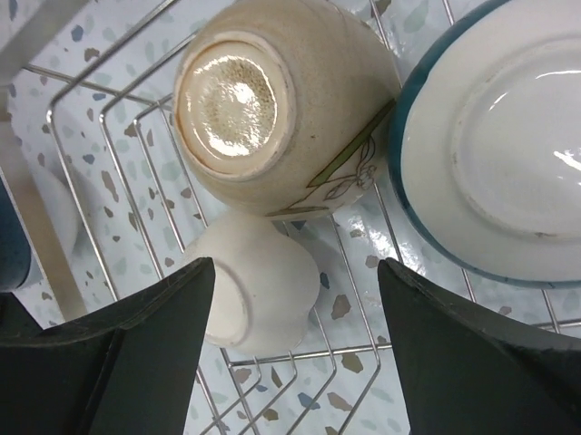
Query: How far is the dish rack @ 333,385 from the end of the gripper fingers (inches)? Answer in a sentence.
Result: The dish rack @ 333,385 is located 6.1 inches from the end effector's fingertips.
